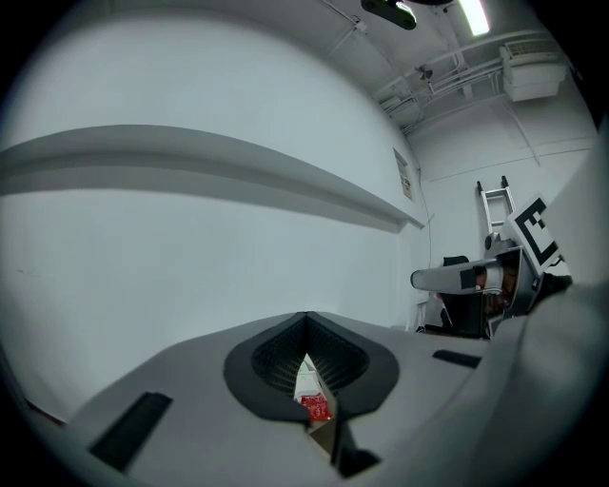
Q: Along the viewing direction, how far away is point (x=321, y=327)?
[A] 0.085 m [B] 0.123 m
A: [A] 0.085 m
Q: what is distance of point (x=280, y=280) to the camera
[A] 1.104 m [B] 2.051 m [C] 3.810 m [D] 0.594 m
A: [D] 0.594 m
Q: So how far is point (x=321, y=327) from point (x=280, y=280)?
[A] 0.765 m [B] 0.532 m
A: [B] 0.532 m
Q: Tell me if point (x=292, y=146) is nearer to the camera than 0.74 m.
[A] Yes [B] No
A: [A] Yes
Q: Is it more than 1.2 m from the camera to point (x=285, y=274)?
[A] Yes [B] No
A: [B] No
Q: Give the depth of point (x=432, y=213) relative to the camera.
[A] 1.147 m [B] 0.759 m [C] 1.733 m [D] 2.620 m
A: [C] 1.733 m
